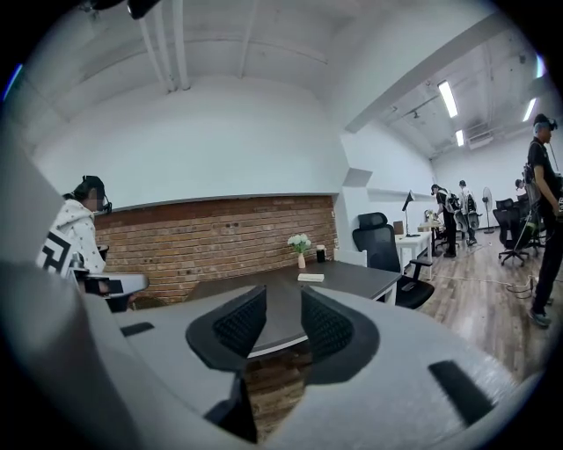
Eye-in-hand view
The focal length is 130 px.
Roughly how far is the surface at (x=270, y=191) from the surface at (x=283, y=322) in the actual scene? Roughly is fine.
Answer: 91 centimeters.
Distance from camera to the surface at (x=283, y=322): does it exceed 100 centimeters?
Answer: Nope.
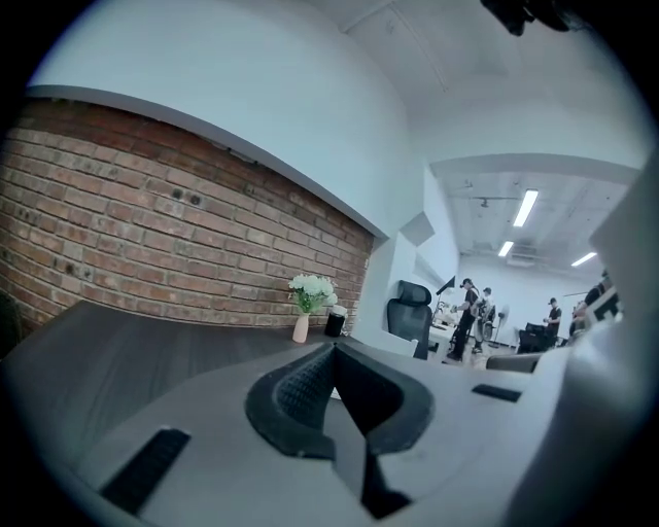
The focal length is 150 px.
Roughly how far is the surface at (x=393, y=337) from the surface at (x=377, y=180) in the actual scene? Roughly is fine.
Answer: 89 centimeters.
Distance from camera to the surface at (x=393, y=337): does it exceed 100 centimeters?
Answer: Nope.
